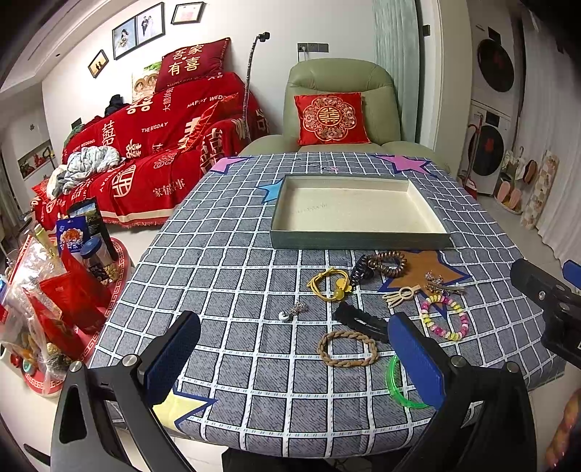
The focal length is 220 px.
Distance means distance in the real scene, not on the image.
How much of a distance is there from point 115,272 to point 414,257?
850 millimetres

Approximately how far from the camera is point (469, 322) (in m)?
0.214

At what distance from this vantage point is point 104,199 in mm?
1167

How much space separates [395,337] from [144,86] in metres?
2.402

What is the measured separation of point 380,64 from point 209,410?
2118 mm

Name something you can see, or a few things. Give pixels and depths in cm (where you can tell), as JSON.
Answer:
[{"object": "braided brown ring", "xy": [347, 349]}, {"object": "yellow band", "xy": [329, 285]}, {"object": "red-covered sofa", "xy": [153, 156], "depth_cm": 121.8}, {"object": "grey checked cloth", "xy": [232, 276], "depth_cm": 30.6}, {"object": "empty grey-green tray", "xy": [360, 241], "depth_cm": 31.9}, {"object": "pastel bead bracelet", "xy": [445, 316]}]

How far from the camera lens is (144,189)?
3.826 ft

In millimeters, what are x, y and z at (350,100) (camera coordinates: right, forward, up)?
(345, 1103, 891)

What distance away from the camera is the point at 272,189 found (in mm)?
499

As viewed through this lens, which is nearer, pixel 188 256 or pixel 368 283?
pixel 368 283

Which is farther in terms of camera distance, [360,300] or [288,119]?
[288,119]

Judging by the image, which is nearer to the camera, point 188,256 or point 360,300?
point 360,300

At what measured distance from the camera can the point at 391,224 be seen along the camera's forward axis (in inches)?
14.59

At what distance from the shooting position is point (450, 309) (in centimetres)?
23.5

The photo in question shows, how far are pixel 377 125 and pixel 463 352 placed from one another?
136.3cm

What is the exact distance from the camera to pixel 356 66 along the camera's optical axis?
109.4cm

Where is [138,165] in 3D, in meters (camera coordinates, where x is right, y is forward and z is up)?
(-1.045, 1.175, 0.562)

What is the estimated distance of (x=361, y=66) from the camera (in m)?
1.089
